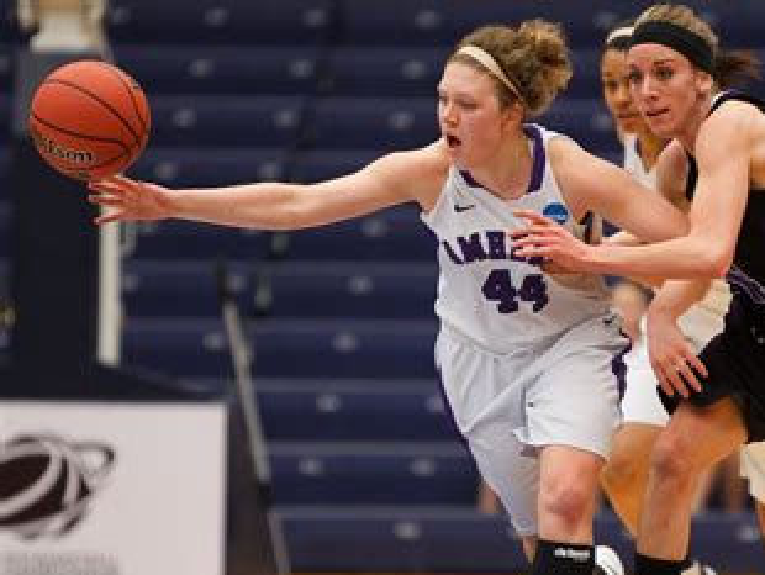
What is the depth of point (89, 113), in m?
10.187
